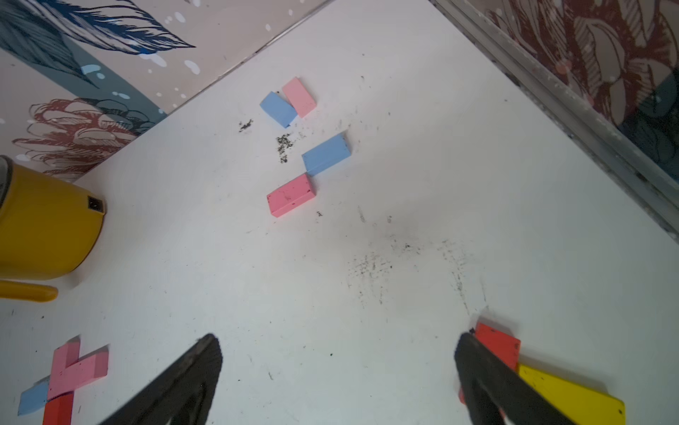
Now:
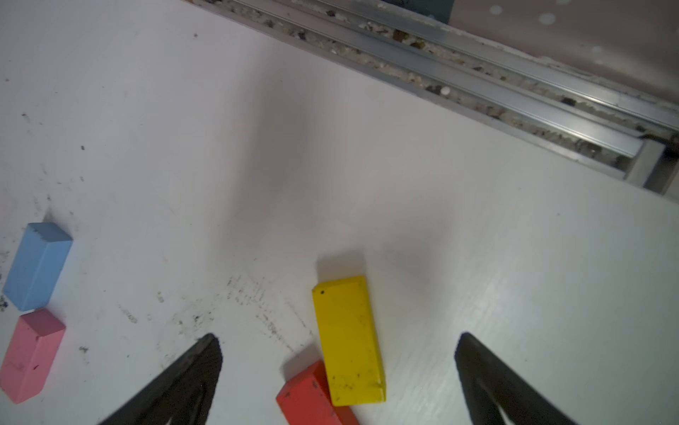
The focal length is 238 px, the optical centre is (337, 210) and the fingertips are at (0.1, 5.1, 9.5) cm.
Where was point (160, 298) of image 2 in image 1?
[388, 219]
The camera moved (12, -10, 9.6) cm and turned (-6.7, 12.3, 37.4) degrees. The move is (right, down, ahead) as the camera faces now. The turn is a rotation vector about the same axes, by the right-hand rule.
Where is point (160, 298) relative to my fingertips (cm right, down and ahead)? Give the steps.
In image 1: (388, 219)
Lens distortion: small
Corrected for the turn = (388, 219) rotated by (6.7, -12.3, -37.4) degrees = (326, 177)
Disparity in x = 326 - 160 = 166 px
Pixels from centre = 326 - 337 = -11 px
Depth = (focal length · move right - pixels from centre · move ahead) / disparity = (238 · 12 - (-11) · 9.6) / 166 = (2856 - (-105.6)) / 166 = 2961.6 / 166 = 17.8 cm
Right of the camera ≈ -13.3 cm
Down from the camera ≈ 6.2 cm
Offset = (right, down, depth) - fingertips = (-13.3, 6.2, 17.8) - (0.1, 5.1, 9.5) = (-13.4, 1.1, 8.3) cm
Is that point where the fingertips would close? no
